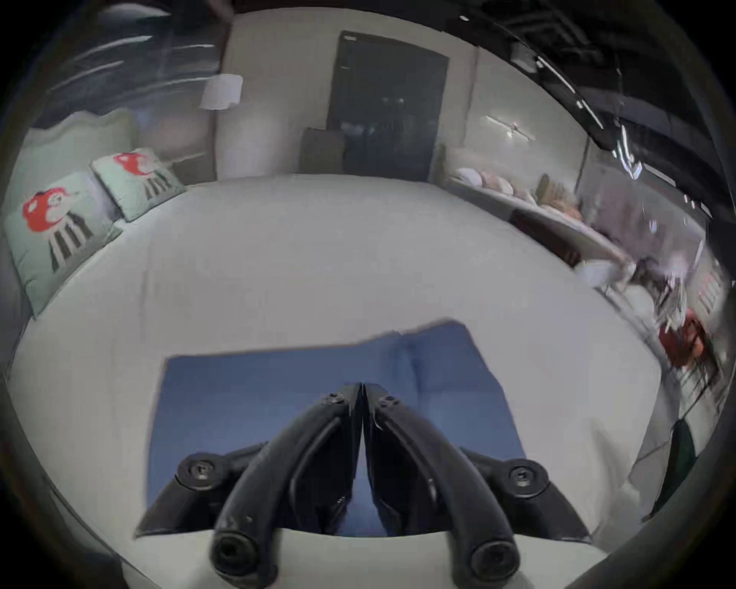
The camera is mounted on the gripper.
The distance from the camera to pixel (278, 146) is 204.0 centimetres.
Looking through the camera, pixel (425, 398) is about 15.4 centimetres away.
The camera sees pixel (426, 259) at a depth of 36.3 centimetres.
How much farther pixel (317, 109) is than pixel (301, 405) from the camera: 176.3 centimetres.
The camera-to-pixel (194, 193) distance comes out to 72.7 centimetres.
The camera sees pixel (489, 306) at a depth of 27.5 centimetres.
